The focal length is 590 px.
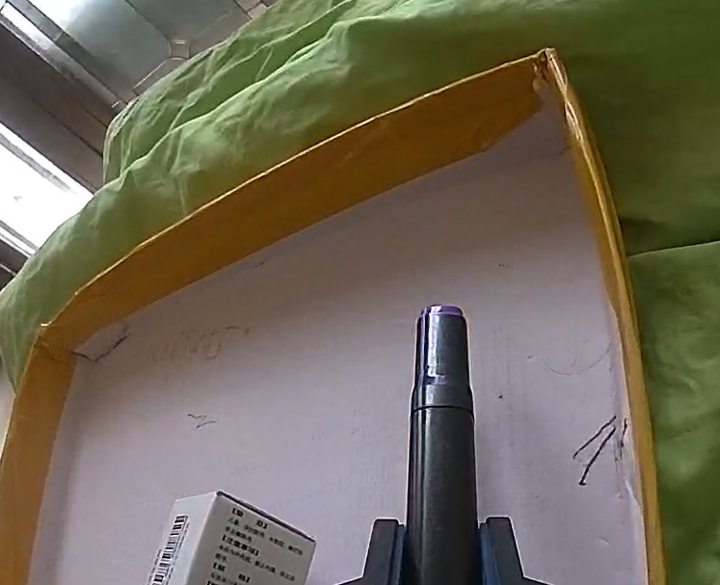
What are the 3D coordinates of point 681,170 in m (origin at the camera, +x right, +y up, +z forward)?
(0.091, 0.039, 0.152)

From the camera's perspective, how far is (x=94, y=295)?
0.964ft

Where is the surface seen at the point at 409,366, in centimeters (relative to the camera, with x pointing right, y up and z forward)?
(1.5, -2.3, 18.4)

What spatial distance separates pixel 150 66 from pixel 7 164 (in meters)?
0.60

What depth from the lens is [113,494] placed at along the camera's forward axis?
26.2 centimetres

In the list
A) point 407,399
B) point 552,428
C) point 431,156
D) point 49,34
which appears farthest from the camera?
point 49,34

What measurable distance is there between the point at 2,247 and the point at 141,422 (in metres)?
1.81

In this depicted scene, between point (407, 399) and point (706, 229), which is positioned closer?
point (706, 229)

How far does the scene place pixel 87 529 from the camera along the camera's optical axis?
26.5 centimetres

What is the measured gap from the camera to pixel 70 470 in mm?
299

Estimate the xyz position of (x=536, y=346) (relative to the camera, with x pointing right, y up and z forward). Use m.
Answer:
(0.049, -0.014, 0.160)

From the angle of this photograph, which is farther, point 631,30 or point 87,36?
point 87,36

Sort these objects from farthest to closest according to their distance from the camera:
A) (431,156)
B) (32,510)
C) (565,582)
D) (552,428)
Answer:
(32,510)
(431,156)
(552,428)
(565,582)

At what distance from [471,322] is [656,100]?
89mm

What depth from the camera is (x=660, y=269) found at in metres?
0.15

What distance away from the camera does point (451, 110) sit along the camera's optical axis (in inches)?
7.27

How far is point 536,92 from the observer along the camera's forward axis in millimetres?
170

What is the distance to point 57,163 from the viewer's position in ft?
4.41

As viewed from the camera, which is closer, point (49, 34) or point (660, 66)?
point (660, 66)

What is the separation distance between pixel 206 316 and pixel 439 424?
17.3 cm

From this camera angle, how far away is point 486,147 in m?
0.19

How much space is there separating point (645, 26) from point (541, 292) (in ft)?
0.28

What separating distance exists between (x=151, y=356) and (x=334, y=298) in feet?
0.41
